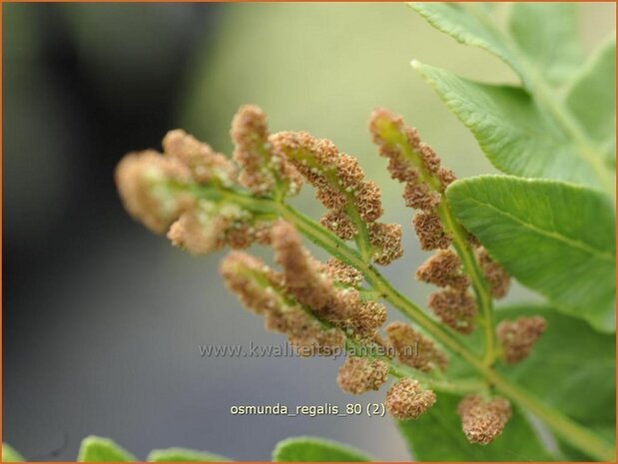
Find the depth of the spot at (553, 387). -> The spot at (553, 387) sits about 18.8 centimeters away.
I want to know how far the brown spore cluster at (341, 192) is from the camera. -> I'd estimate 14.9 centimeters.
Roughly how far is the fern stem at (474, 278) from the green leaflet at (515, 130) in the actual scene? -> ~2.1 centimeters
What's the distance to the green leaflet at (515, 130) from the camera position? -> It's about 16.9 centimeters away.
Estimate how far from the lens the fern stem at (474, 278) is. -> Close to 16.3 centimeters.
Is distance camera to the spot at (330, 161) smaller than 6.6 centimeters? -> No.
